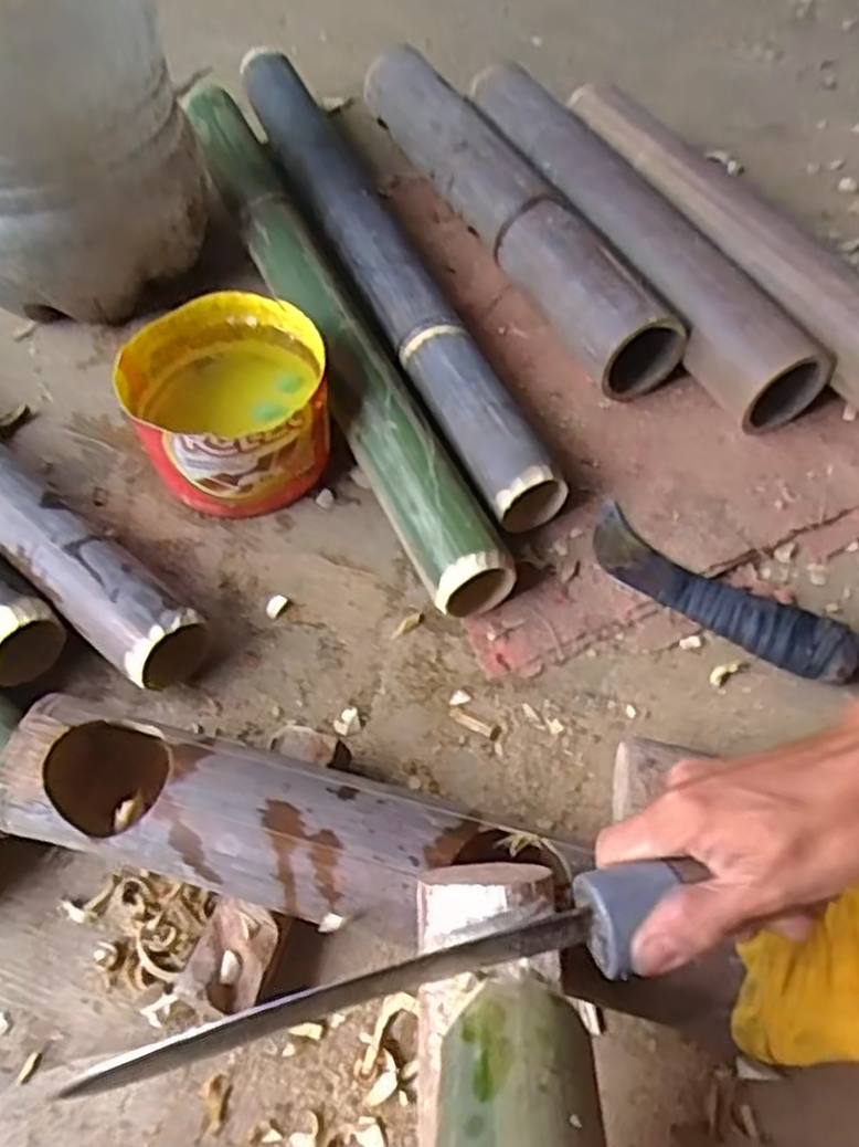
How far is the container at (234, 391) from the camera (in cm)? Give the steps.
Edges: (221, 291), (221, 517)
True size ≈ 18.1 cm
Size in pixels = 517 − 291 = 226 px
Focal length ≈ 840 px
Depth = focal length × true size / size in pixels = 840 × 18.1 / 226 = 67.3 cm
